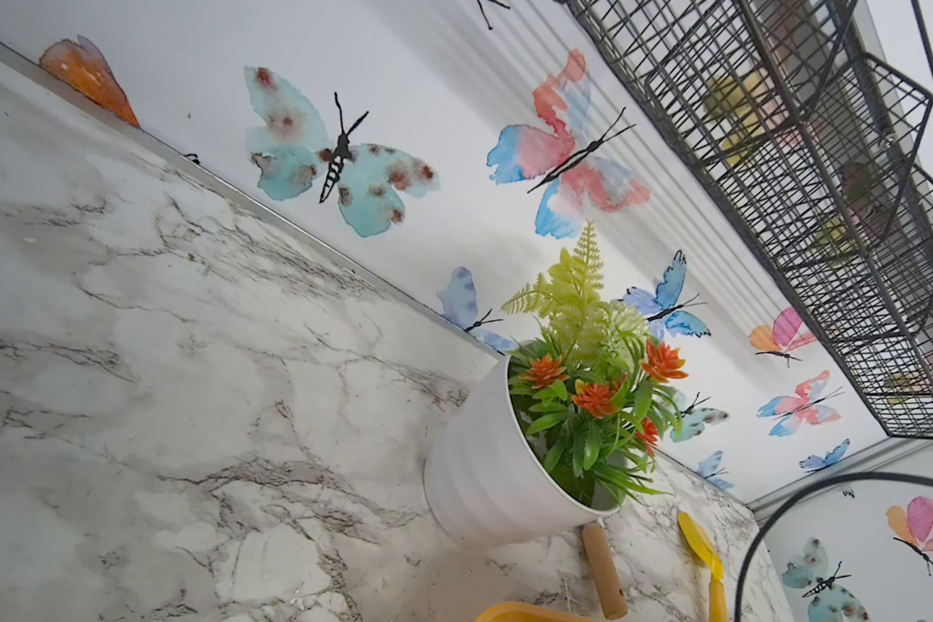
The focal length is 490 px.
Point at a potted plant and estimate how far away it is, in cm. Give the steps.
Location: (502, 467)
Edge pixels: (494, 368), (654, 447)
Size in the image = √((654 - 494)² + (447 - 368)²) = 178 px
True size ≈ 11.5 cm
Distance from the camera = focal length · true size / size in the image = 490 · 11.5 / 178 = 31.7 cm
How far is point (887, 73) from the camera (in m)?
0.369
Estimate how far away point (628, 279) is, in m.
0.542
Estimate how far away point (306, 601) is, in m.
0.275
